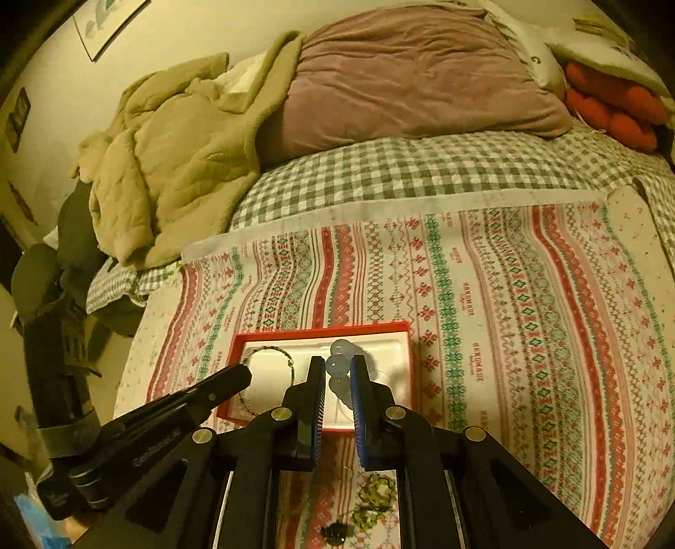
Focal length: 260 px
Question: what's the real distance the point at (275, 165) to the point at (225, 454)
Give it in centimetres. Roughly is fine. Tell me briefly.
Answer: My estimate is 63 cm.

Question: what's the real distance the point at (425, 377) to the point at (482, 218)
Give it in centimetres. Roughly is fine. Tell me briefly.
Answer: My estimate is 22 cm.

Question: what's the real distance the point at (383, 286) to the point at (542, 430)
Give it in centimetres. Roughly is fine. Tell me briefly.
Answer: My estimate is 24 cm.

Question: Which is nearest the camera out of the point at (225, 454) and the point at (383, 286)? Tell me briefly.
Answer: The point at (225, 454), it seems.

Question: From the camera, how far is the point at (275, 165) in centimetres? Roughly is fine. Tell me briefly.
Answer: Close to 56 cm.

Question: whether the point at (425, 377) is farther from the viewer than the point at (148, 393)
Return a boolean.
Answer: False

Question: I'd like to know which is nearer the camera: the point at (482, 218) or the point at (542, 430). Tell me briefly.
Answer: The nearer one is the point at (542, 430).

